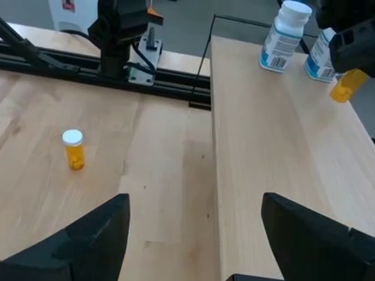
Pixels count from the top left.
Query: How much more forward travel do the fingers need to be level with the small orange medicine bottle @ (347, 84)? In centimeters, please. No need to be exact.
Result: Estimated 26 cm.
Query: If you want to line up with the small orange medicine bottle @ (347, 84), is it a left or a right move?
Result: Right, as far as I can tell.
